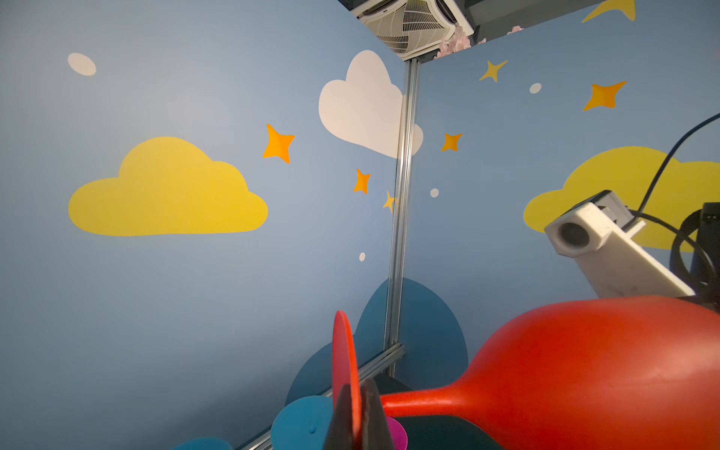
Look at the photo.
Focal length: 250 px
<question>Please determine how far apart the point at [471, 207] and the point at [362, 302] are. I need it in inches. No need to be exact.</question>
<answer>Close to 15 inches.</answer>
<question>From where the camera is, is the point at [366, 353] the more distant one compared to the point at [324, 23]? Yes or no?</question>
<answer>yes</answer>
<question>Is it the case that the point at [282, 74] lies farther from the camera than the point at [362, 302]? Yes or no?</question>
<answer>no</answer>
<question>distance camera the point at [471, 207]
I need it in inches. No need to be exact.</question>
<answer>Roughly 27 inches.</answer>
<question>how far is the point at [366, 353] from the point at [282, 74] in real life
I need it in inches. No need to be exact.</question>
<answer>Estimated: 29 inches.</answer>
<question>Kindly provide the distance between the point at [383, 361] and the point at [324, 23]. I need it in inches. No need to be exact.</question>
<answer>It's about 33 inches.</answer>
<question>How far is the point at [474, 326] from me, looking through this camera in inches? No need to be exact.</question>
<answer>28 inches.</answer>
